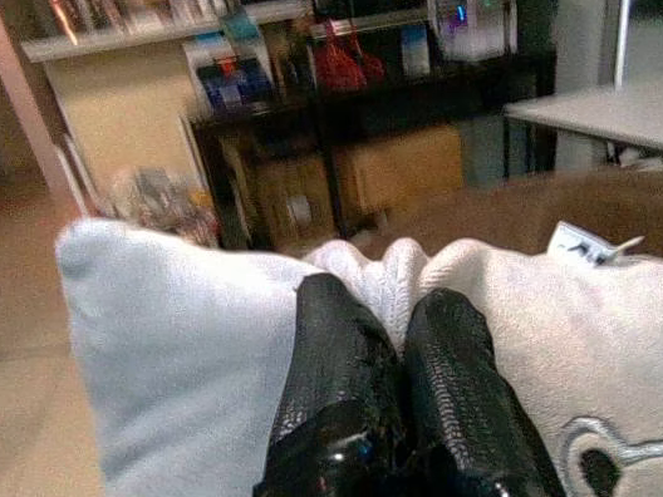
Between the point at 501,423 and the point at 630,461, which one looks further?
the point at 630,461

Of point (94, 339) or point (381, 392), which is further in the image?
point (94, 339)

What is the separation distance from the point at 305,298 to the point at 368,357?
0.023 metres

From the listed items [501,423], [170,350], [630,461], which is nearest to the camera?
[501,423]

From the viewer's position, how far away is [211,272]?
0.114 meters

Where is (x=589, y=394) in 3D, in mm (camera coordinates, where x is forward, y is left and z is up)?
(95, -49, -28)

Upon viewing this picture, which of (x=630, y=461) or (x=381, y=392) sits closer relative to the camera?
(x=381, y=392)

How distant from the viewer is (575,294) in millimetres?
107

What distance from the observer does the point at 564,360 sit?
9.8cm

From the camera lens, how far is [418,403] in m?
0.067

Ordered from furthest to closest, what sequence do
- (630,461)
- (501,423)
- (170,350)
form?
1. (170,350)
2. (630,461)
3. (501,423)

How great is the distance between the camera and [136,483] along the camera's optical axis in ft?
0.341

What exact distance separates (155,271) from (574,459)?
0.305ft

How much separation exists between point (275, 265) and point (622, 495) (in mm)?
81

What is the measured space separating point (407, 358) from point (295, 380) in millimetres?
19

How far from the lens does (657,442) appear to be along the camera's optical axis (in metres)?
0.089

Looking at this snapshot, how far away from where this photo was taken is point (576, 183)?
596mm

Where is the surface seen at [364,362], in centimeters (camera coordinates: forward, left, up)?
(6.9, -0.5, -1.5)

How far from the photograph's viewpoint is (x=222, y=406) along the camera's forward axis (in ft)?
0.339

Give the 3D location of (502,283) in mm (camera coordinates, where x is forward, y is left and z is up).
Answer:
(109, -37, -8)

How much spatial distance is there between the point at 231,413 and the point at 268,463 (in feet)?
0.138

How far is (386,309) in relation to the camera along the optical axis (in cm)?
9.5

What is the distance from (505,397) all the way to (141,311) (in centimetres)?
8.1
